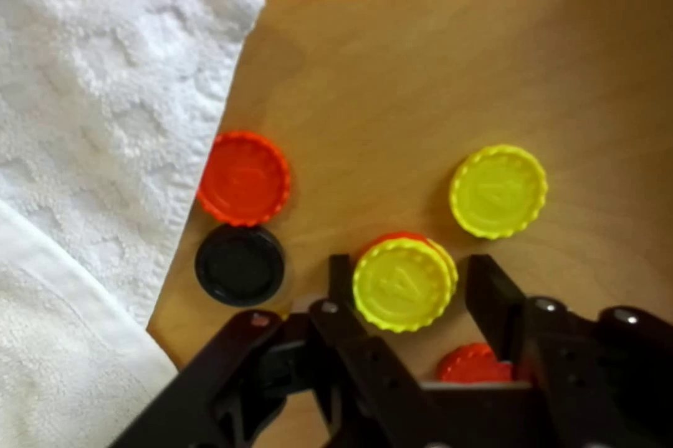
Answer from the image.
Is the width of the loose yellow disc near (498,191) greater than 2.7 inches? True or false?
false

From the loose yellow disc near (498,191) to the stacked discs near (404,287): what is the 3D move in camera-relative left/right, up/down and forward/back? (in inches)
1.2 inches to the left, 1.3 inches down and 0.2 inches forward

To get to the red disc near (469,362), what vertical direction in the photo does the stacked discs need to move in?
down

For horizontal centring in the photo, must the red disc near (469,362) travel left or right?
left

